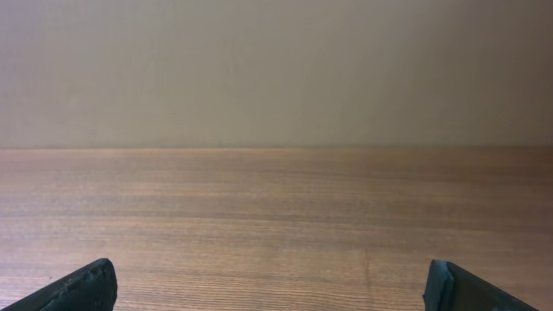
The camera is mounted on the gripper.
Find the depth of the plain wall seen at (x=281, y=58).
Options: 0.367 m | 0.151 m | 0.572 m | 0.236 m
0.572 m
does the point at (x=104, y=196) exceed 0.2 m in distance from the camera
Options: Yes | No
Yes
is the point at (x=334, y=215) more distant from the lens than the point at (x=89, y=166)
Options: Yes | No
No
